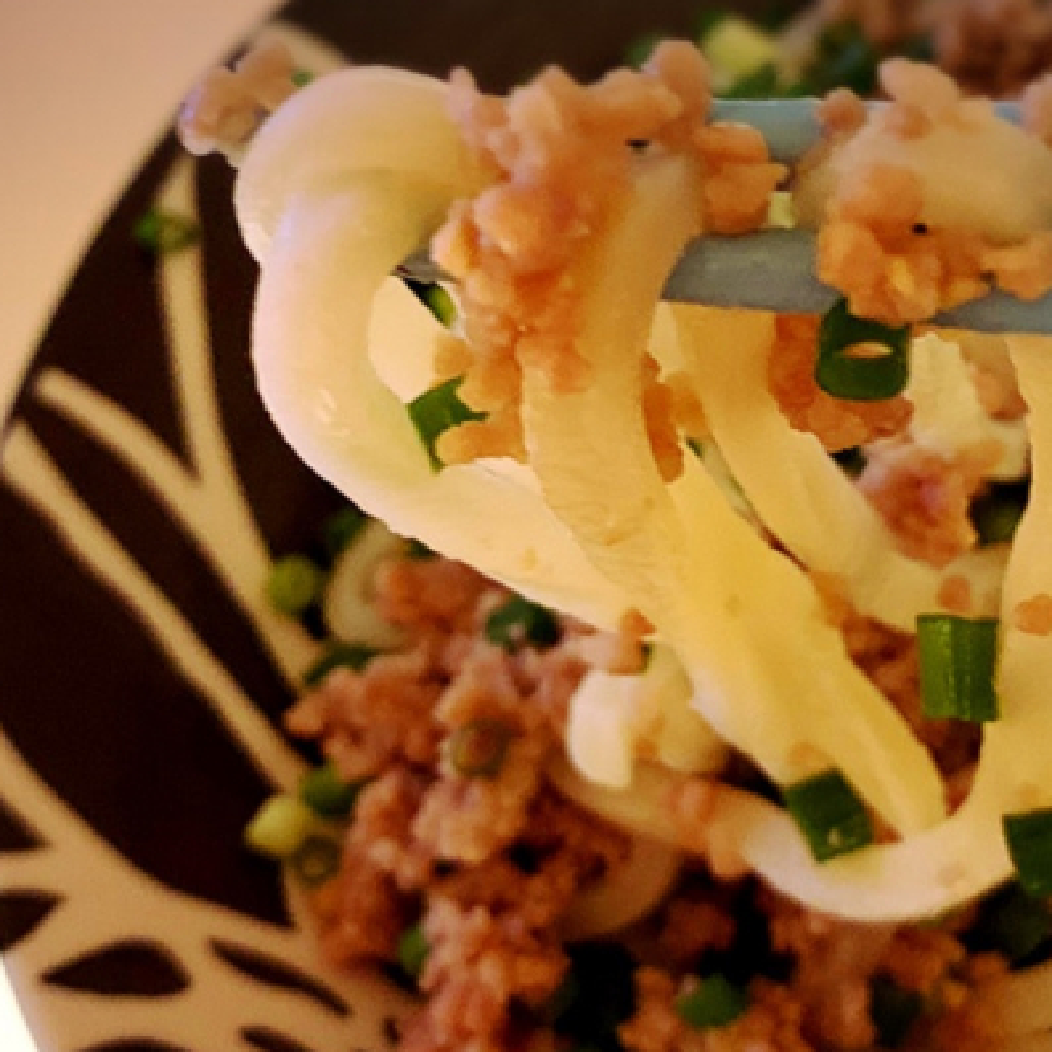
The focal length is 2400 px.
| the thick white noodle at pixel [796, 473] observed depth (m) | 0.195 |
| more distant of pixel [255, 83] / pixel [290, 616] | pixel [290, 616] |
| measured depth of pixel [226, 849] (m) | 0.225 |
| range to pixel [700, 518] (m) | 0.193 |
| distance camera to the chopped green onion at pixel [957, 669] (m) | 0.198 |
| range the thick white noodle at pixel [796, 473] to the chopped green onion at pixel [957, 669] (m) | 0.021 |
